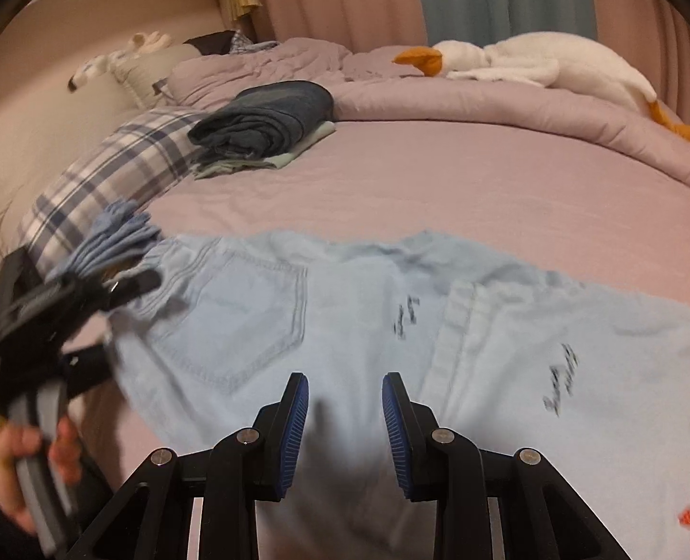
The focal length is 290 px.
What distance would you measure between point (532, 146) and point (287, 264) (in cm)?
39.4

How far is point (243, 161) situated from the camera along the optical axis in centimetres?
44.6

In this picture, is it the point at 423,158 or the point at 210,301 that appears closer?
the point at 210,301

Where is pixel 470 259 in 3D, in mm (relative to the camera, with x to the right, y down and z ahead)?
(81, -15, 179)

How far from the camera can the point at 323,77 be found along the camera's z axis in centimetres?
65.7

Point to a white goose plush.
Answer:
(539, 65)

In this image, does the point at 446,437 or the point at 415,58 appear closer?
the point at 446,437

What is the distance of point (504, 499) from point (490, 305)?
0.127 meters

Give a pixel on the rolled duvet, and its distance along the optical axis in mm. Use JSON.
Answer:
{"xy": [493, 102], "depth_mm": 396}

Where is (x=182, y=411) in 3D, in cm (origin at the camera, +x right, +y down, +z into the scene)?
(-10.2, 7.9, 15.0)

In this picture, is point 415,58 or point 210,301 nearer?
point 210,301

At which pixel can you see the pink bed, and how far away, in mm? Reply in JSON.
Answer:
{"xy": [444, 180], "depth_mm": 300}

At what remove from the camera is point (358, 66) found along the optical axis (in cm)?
84.5

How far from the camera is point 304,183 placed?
359 mm

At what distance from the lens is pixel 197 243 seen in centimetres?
24.4

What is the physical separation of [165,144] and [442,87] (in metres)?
0.564

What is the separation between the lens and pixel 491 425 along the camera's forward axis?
116 millimetres

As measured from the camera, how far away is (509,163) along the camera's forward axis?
30.9cm

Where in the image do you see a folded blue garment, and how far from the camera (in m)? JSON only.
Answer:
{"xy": [109, 242], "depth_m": 0.297}

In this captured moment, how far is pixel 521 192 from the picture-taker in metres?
0.259

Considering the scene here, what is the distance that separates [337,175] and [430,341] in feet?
0.869

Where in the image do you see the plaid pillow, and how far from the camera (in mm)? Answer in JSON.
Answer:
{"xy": [124, 170], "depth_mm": 433}
